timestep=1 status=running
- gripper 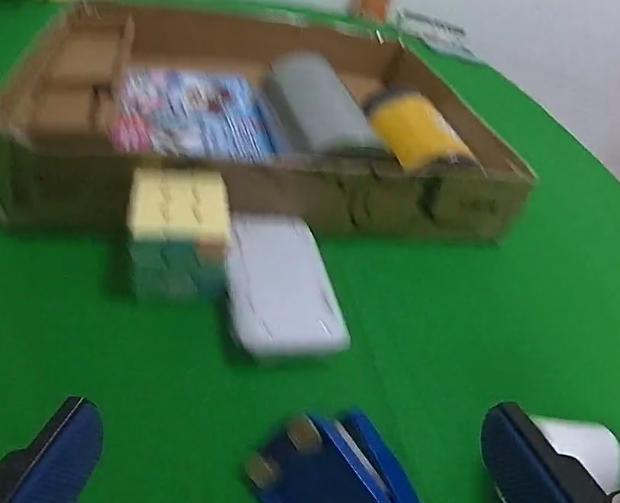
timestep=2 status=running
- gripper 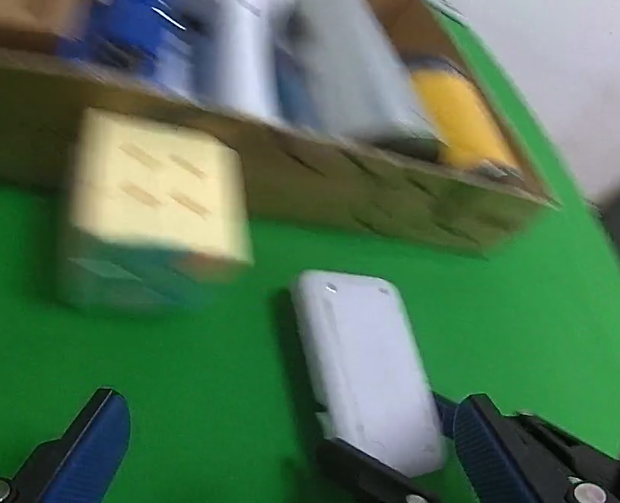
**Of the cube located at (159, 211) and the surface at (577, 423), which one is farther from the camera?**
The surface at (577, 423)

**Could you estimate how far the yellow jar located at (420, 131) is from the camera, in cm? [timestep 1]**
Around 35.8cm

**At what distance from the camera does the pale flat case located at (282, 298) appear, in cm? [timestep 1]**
Around 27.2cm

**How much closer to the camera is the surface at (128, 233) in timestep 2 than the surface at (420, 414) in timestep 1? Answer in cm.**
12.4cm

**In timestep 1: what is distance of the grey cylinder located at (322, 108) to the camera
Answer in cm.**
Around 35.4cm

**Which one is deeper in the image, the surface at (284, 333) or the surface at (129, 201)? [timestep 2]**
The surface at (284, 333)

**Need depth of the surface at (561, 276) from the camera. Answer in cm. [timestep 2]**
Around 47.0cm

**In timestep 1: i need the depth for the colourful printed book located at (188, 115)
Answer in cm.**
Around 37.2cm

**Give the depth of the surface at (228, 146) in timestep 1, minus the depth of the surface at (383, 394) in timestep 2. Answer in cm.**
15.5cm

